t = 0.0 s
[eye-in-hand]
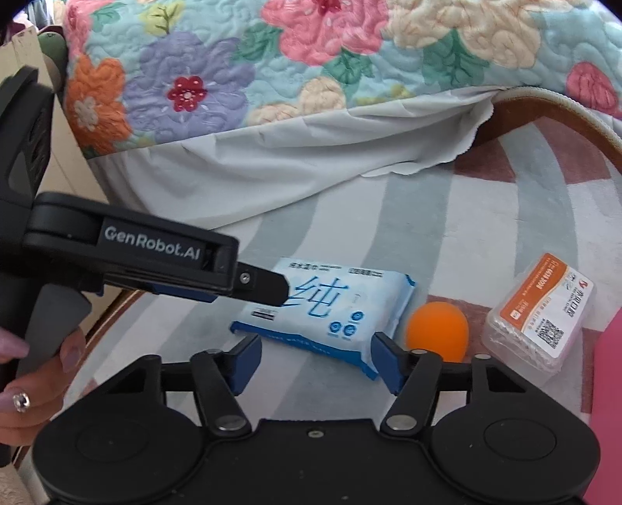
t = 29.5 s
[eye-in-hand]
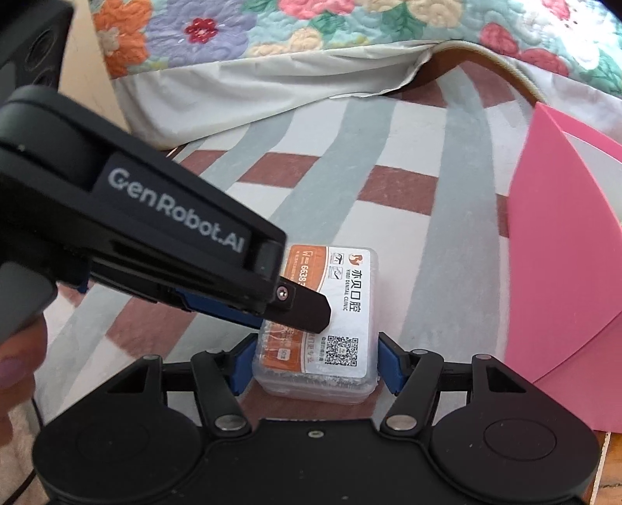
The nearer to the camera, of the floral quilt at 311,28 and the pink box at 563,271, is the pink box.
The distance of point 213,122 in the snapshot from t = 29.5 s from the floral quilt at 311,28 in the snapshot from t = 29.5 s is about 20.1 cm.
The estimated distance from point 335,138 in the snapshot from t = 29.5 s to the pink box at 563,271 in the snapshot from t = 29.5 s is 30.6 cm.
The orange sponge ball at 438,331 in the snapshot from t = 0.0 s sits 15.2 cm from the camera.
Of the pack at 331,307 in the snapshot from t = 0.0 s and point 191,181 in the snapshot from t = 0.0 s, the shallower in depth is the pack at 331,307 in the snapshot from t = 0.0 s.
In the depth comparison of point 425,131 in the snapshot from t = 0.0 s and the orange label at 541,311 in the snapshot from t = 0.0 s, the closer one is the orange label at 541,311 in the snapshot from t = 0.0 s.
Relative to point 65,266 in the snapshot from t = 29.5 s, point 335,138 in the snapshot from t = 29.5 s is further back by 27.4 cm.
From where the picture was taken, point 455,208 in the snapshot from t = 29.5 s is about 23.9 cm away.
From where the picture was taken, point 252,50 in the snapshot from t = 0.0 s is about 23.9 cm away.
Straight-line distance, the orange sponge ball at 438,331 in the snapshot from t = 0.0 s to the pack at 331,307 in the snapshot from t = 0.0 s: 7.4 cm.
